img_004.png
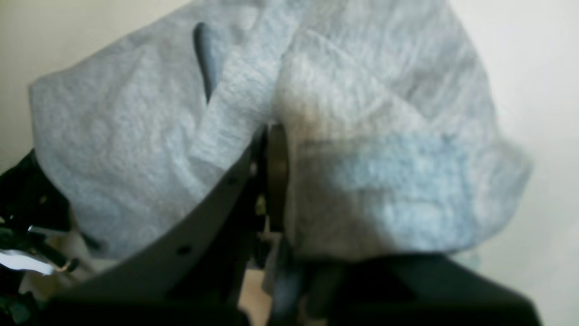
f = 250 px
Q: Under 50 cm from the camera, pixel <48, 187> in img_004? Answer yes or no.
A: Yes.
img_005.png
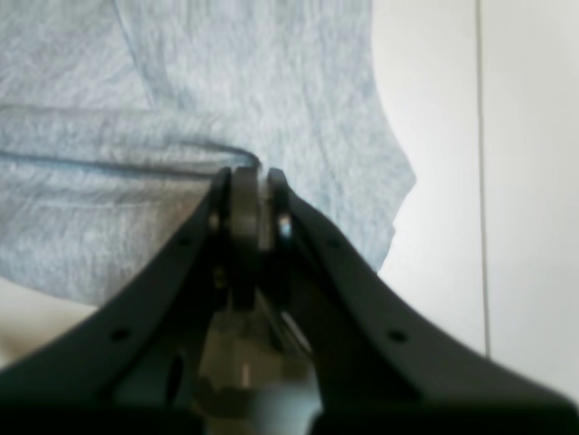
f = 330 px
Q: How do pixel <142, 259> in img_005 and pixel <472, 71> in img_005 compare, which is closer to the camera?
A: Pixel <142, 259> in img_005.
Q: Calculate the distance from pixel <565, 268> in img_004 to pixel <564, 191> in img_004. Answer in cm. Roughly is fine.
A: 5 cm.
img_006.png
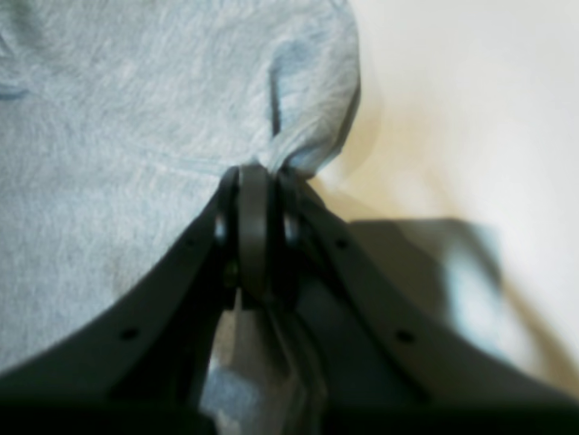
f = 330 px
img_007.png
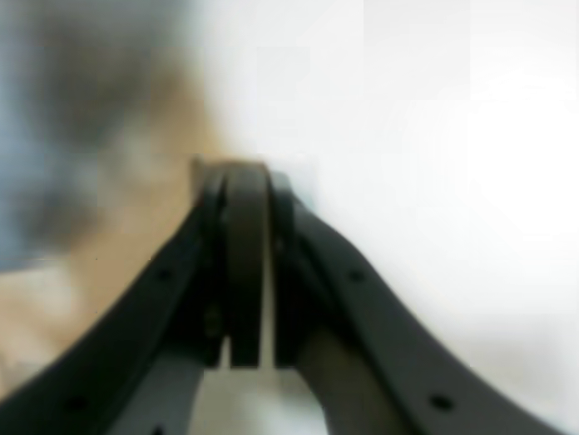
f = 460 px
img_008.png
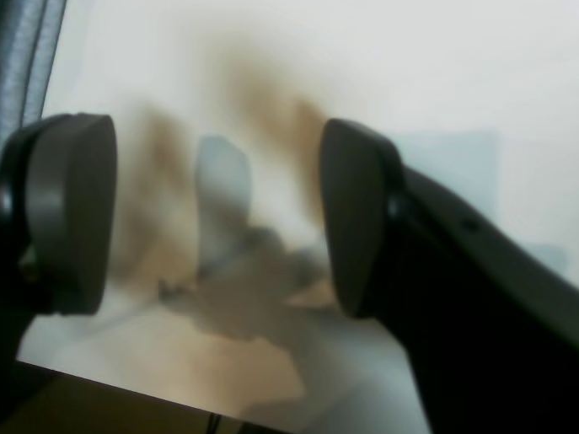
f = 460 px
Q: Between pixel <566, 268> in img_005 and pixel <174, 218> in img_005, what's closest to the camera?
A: Pixel <174, 218> in img_005.
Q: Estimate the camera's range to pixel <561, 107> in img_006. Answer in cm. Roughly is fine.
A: 11 cm.
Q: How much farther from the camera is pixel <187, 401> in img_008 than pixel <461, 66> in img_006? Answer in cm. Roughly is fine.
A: 12 cm.
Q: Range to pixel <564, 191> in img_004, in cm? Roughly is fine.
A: 14 cm.
